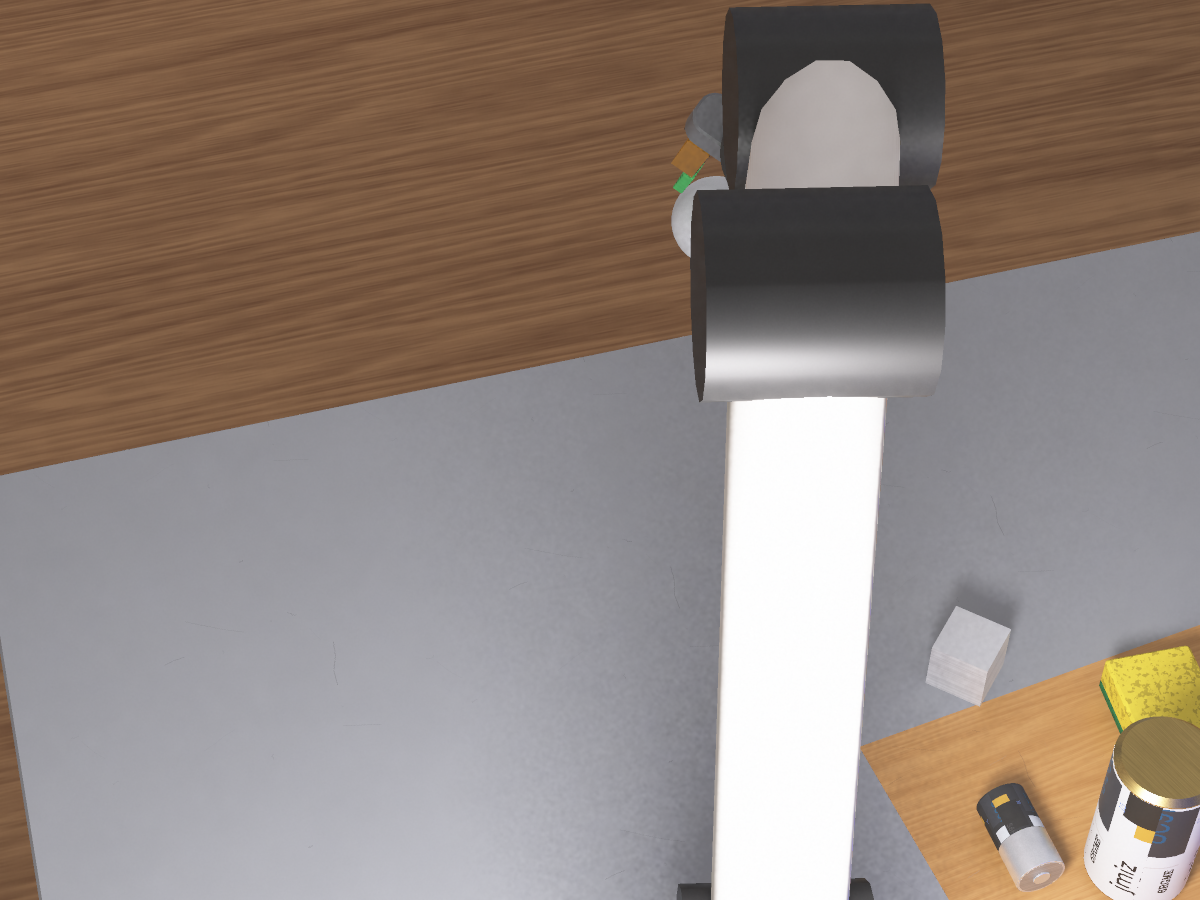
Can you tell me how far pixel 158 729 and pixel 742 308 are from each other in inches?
29.17

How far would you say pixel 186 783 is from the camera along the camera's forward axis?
5.259 ft

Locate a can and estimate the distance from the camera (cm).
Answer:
[1147,812], 146.8 cm

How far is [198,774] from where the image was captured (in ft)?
5.274

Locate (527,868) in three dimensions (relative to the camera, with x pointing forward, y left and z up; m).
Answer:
(1.564, 0.046, -0.265)

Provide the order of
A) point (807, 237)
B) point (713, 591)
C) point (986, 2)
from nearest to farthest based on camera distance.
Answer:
1. point (807, 237)
2. point (713, 591)
3. point (986, 2)

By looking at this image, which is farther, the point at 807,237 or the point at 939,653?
the point at 939,653

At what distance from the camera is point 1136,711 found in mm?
1612

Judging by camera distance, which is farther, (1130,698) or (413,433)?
(413,433)

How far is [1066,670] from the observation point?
65.68 inches

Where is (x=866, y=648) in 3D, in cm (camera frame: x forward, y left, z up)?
(117.2, -12.6, -9.4)

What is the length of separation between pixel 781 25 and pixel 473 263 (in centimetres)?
159.8

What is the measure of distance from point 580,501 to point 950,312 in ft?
1.114

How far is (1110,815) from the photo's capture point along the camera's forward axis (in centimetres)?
150.0

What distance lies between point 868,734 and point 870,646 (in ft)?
0.237

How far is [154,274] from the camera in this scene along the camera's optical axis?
2763mm

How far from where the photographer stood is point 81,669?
166.2 cm

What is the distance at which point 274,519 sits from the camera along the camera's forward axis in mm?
1748
